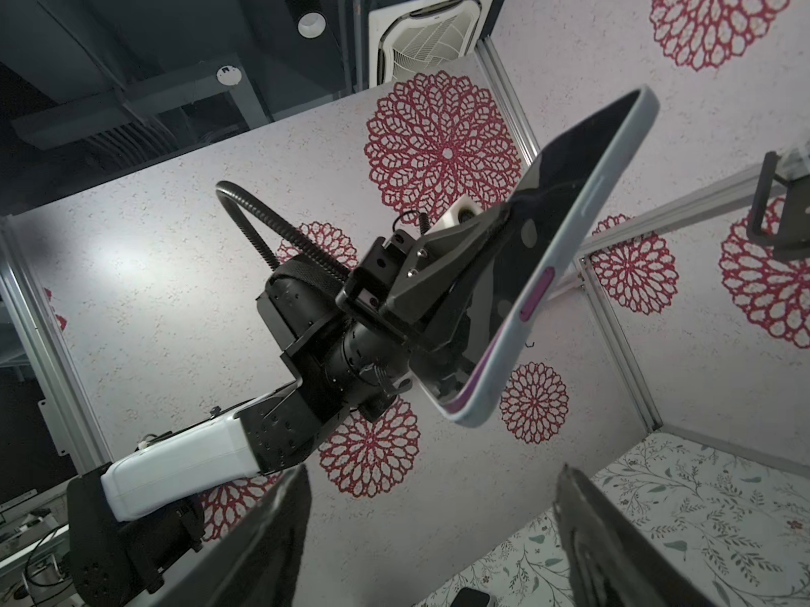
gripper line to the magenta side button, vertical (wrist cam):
up by 3.8 cm
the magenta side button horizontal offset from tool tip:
right by 4.2 cm
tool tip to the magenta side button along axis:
5.0 cm
